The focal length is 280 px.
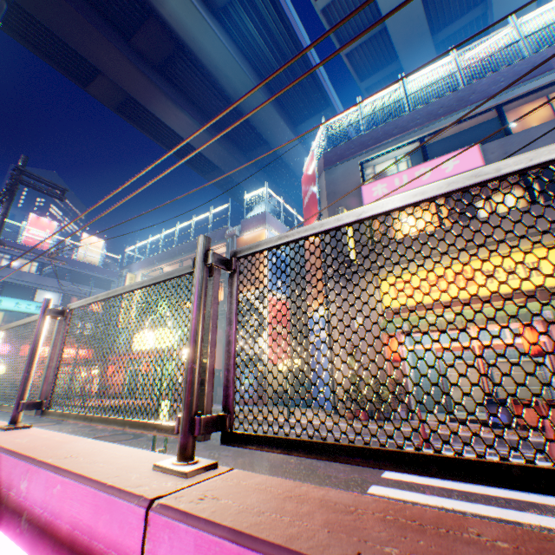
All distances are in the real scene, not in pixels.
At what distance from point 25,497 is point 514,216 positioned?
12803 mm

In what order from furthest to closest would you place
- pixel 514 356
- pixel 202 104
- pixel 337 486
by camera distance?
pixel 202 104, pixel 514 356, pixel 337 486

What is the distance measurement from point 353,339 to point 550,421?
35.7ft

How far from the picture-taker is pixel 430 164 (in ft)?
37.5

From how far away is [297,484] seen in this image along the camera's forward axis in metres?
1.18

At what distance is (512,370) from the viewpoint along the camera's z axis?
1079 cm

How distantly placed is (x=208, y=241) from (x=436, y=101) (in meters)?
14.8

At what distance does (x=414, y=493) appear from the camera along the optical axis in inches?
163

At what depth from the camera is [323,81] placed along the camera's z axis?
992 inches

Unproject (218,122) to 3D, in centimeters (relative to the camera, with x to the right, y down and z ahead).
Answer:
(-602, -1568, 2811)

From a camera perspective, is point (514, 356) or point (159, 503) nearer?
point (159, 503)

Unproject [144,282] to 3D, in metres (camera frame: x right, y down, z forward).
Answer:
(-1.16, 0.04, 2.43)

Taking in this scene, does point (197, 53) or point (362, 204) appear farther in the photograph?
point (197, 53)

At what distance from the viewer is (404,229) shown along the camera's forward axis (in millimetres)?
12062

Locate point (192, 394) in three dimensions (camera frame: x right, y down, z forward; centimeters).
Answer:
(-45, 62, 148)

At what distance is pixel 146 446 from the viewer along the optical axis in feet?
24.1

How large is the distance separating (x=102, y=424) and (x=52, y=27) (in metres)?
28.6

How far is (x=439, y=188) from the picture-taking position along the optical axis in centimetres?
125

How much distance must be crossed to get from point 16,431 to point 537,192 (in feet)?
13.4

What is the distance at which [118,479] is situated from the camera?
4.18 feet

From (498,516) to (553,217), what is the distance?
9.54 m

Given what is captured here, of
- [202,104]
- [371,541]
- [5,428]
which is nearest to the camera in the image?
[371,541]

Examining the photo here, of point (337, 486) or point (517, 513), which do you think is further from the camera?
point (337, 486)
